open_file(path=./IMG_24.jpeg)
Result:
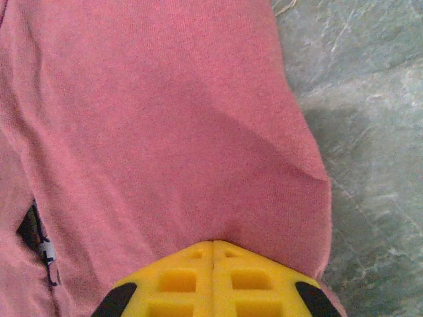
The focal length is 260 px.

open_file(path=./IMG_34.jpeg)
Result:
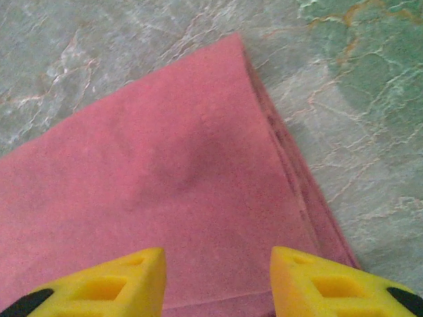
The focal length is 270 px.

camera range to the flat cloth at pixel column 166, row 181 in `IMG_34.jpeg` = 4.9 in.
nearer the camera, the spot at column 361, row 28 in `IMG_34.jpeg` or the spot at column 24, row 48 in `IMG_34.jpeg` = The spot at column 361, row 28 in `IMG_34.jpeg`.
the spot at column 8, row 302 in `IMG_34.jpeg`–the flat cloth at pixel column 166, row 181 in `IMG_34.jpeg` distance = 5.1 in.
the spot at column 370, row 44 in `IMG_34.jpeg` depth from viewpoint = 4.4 in.
